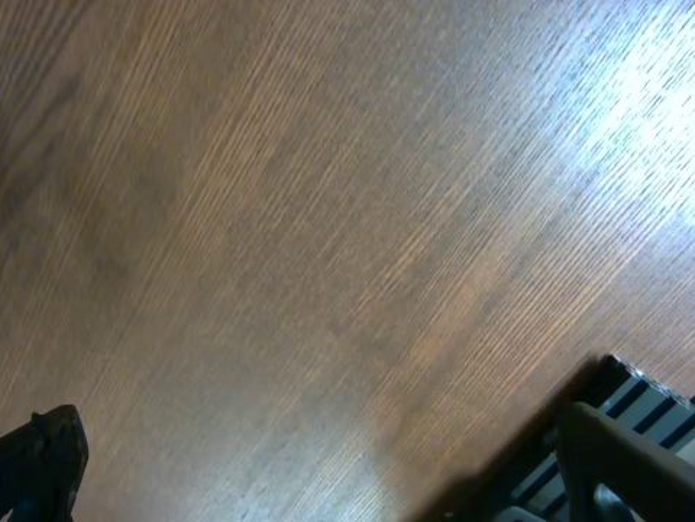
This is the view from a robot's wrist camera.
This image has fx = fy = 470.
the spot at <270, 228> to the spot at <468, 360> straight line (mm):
139
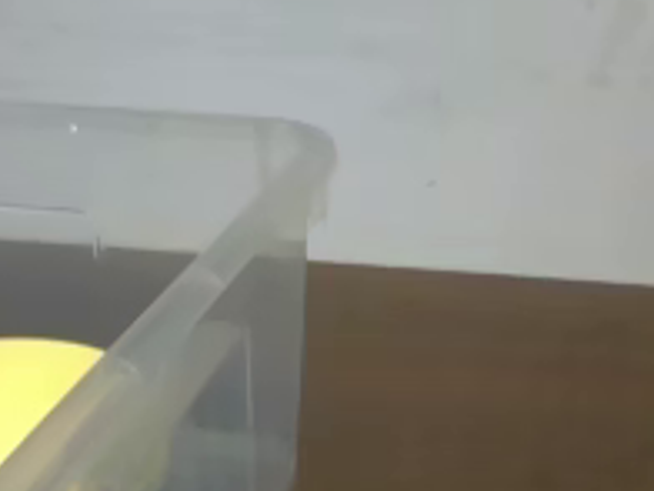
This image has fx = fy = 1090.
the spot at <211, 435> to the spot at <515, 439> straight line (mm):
161
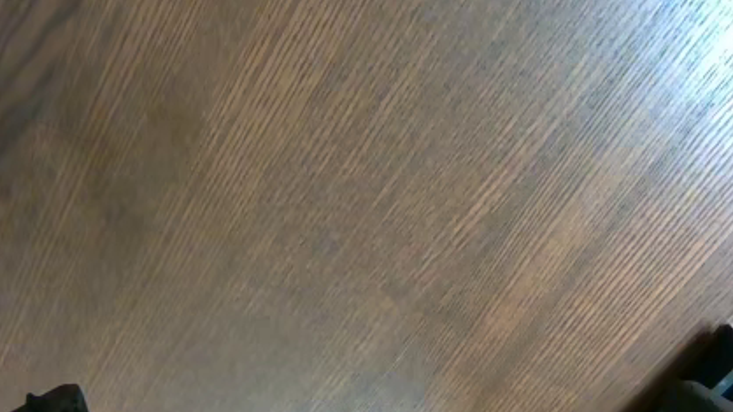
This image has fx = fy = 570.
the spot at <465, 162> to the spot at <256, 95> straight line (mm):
93
